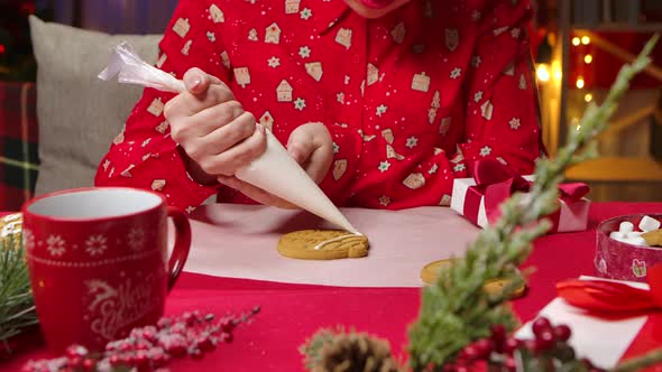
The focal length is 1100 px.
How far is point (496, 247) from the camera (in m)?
0.602
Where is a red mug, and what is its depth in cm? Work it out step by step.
Position in the image: (101, 261)
Edges: (43, 333), (159, 194)
Size in the image = sqrt((159 - 43)^2 + (333 - 194)^2) = 181 px
Physical size: about 11.8 cm
Distance from the camera = focal length * physical size / size in the image = 1100 * 11.8 / 181 = 71.7 cm
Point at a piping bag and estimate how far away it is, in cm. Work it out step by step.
Position in the image: (257, 171)
Edges: (113, 53), (358, 232)
Size in the image = sqrt((358 - 113)^2 + (232 - 53)^2) = 303 px
Physical size: about 28.3 cm
Distance from the camera = focal length * physical size / size in the image = 1100 * 28.3 / 303 = 102.7 cm
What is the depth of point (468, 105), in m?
1.373
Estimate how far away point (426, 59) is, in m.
1.341
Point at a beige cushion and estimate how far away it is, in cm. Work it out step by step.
Position in the image: (77, 100)
Edges: (66, 187), (89, 33)
Size in the image = sqrt((89 - 66)^2 + (187 - 33)^2) = 156 px
Physical size: about 25.2 cm
Distance from the camera = focal length * physical size / size in the image = 1100 * 25.2 / 156 = 177.7 cm
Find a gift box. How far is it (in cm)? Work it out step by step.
Position in the image: (504, 186)
Edges: (453, 187), (588, 208)
Size in the image = sqrt((588 - 453)^2 + (208 - 187)^2) = 137 px
Physical size: about 12.9 cm
Distance from the camera = focal length * physical size / size in the image = 1100 * 12.9 / 137 = 103.6 cm
